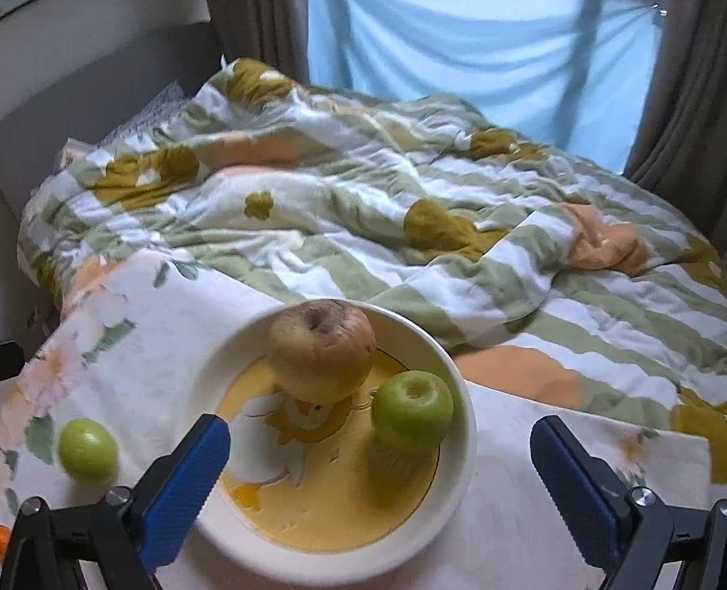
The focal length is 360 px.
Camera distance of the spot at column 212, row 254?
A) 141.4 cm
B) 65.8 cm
B
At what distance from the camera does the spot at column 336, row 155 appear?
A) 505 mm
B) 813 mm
B
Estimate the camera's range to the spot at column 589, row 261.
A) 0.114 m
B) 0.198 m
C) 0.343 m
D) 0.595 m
D
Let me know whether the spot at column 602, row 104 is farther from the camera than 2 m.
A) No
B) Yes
A
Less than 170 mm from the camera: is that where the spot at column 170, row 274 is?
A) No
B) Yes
A
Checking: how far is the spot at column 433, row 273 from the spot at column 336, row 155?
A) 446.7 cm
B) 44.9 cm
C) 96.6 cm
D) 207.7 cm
B
